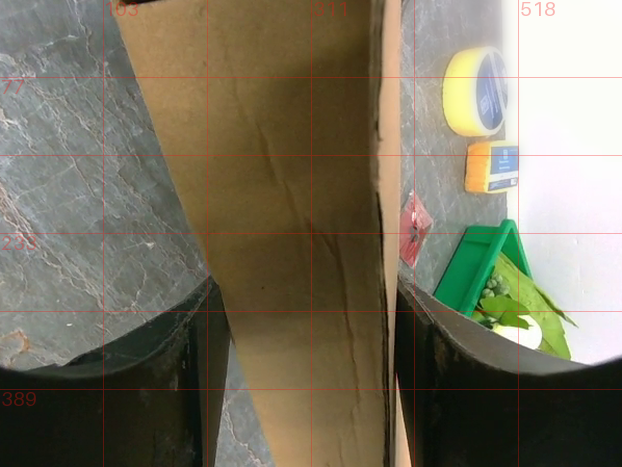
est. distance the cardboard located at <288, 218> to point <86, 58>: 0.19 m
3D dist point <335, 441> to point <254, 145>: 0.12 m
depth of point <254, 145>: 0.11 m
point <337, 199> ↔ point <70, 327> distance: 0.21 m
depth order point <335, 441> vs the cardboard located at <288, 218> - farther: point <335, 441>
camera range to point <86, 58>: 0.23 m
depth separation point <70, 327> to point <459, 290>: 0.27 m
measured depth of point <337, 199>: 0.11 m
